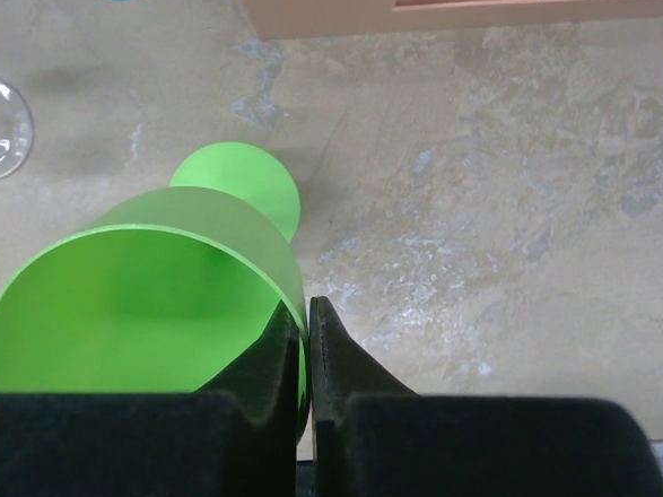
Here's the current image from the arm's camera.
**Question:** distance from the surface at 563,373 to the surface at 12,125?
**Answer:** 16.1 inches

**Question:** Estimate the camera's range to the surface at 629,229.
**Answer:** 13.2 inches

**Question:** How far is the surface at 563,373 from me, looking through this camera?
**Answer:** 13.7 inches

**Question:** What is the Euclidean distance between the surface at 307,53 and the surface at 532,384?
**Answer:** 10.7 inches

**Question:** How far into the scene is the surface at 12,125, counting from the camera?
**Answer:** 12.3 inches

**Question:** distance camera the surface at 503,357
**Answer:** 13.6 inches

